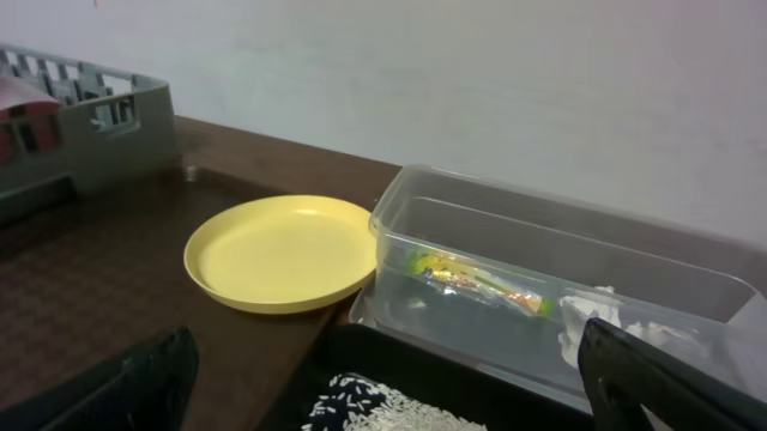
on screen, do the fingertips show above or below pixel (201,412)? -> In the picture, the fingertips are above pixel (201,412).
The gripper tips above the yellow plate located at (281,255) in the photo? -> No.
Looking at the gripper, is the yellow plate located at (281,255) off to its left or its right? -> Left, no doubt.
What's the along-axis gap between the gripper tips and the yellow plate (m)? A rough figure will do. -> 0.26 m in the pointing direction.
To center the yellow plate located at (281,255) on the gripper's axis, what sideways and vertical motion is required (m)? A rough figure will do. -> To line the gripper up with the yellow plate located at (281,255) in its own frame, it should move 0.10 m to the left and 0.13 m down.
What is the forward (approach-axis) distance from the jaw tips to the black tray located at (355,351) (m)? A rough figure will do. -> The black tray located at (355,351) is 0.15 m ahead.
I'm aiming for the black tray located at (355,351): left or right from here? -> Confirmed: left.
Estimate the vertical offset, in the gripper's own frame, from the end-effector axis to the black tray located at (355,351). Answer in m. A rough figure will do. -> The gripper's vertical error to the black tray located at (355,351), expressed in its own frame, is 0.14 m down.
